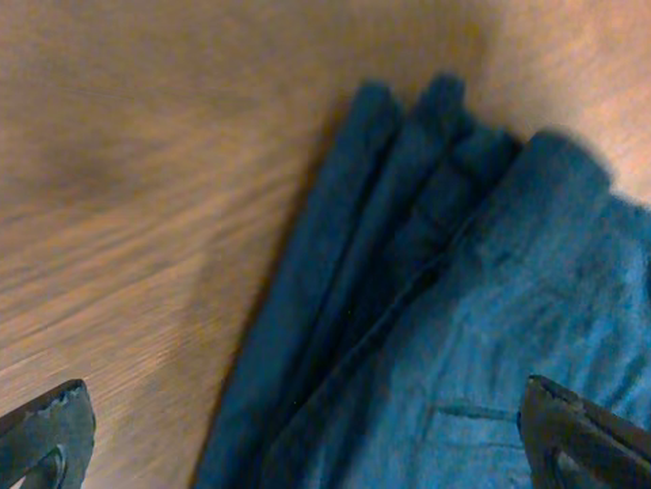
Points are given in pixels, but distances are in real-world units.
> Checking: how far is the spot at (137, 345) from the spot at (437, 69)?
Approximately 16.9 cm
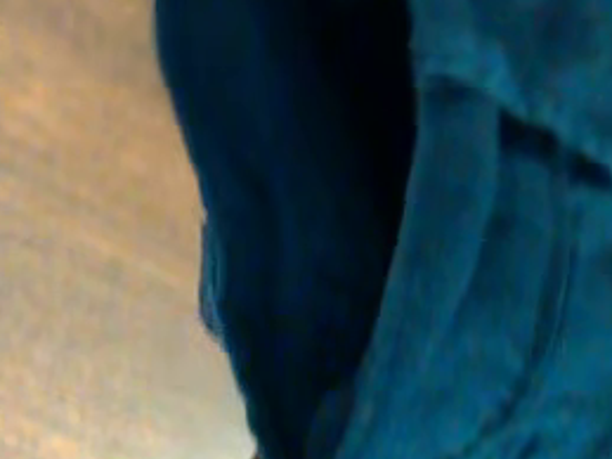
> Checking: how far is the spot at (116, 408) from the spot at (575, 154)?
Approximately 17.7 cm
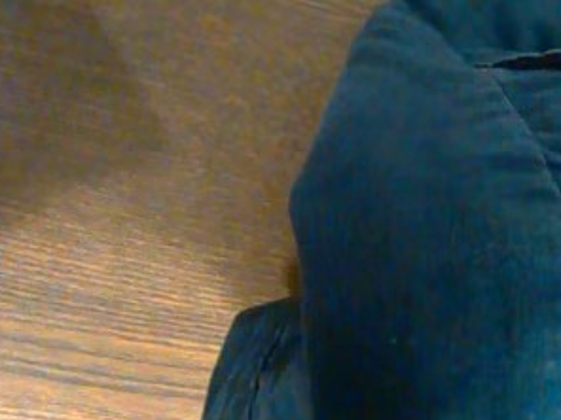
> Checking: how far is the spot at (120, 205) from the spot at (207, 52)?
Approximately 6.9 cm
